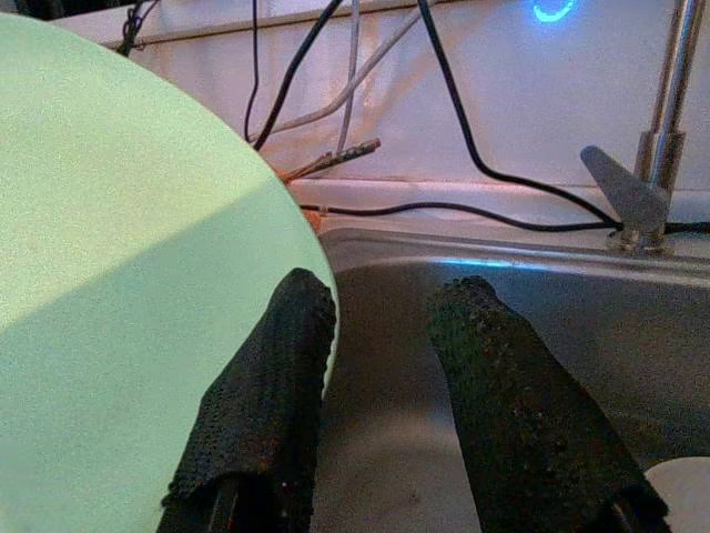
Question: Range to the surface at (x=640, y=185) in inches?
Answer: 11.8

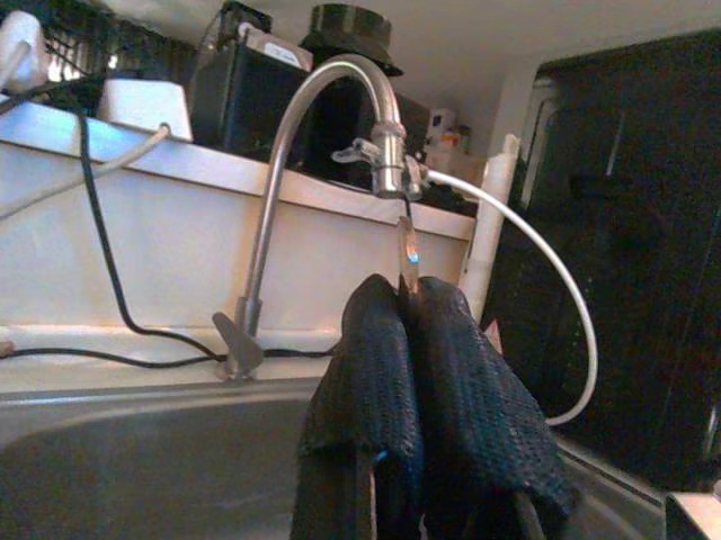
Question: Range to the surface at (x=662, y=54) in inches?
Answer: 18.3

